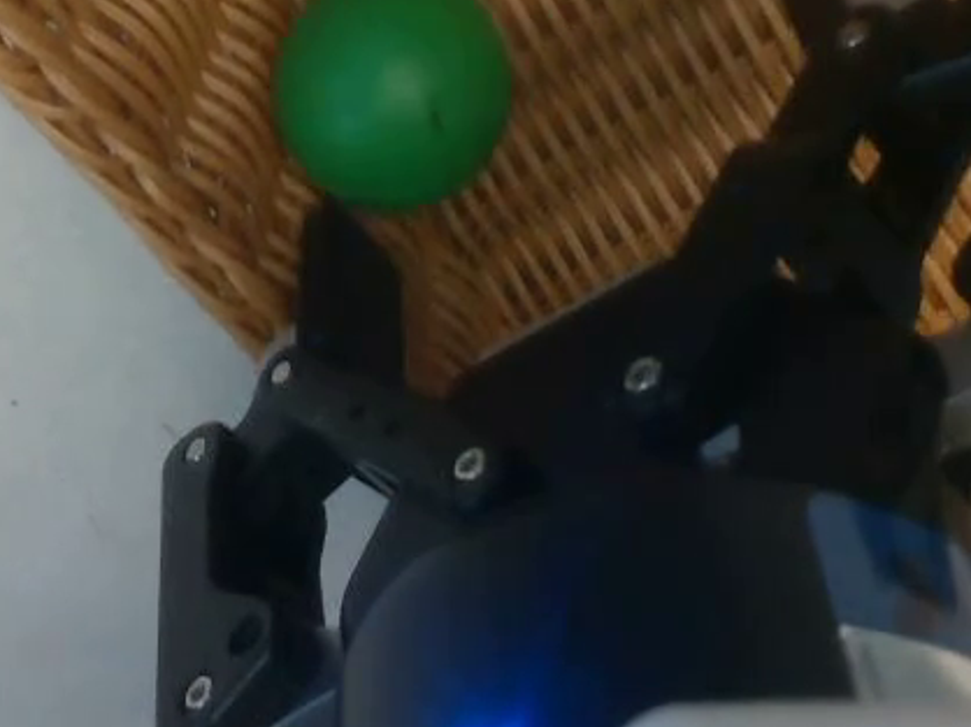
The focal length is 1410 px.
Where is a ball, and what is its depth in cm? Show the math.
Position in the image: (396, 84)
Edges: (272, 88), (512, 88)
Apparent size = 512 - 272 = 240 px
Actual size ≈ 4.5 cm
Distance = focal length * actual size / apparent size = 1410 * 4.5 / 240 = 26.4 cm
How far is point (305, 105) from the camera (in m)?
0.257
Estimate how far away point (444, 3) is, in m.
0.256
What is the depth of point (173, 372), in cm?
34.3
